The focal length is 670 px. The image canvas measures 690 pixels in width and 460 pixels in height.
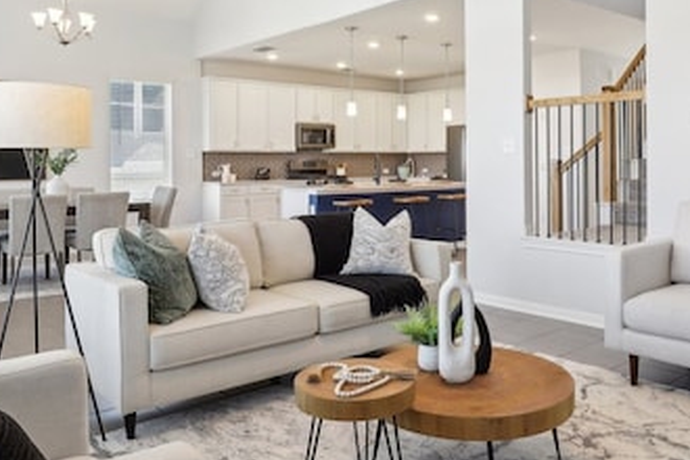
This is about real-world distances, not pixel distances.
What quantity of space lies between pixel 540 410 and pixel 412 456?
2.27ft

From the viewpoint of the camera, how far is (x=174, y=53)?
9081 mm

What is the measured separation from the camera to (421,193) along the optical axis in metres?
8.20

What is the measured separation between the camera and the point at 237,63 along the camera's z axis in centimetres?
944

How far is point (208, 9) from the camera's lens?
882 centimetres

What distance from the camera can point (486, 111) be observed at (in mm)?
5142

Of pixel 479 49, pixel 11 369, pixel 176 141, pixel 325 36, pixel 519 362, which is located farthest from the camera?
pixel 176 141

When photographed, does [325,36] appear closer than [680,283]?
No

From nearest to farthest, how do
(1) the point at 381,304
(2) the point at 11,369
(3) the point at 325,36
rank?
(2) the point at 11,369, (1) the point at 381,304, (3) the point at 325,36

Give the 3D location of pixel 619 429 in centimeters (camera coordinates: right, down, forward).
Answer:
(118, 84, 292)

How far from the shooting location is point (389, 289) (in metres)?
3.73

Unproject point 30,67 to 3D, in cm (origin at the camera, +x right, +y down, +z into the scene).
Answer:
(-376, -196, 798)

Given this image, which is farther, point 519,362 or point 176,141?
point 176,141

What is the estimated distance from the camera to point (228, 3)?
8.36 m

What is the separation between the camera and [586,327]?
458cm

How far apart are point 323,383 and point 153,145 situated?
7402 millimetres

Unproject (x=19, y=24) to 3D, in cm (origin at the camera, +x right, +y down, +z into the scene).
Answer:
(-386, -247, 787)

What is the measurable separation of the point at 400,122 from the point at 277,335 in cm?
826

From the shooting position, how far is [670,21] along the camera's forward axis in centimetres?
401

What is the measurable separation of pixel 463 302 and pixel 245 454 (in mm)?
1091

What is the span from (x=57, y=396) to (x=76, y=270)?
4.96 feet

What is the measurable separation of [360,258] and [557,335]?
1438 mm

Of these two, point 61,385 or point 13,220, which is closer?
point 61,385
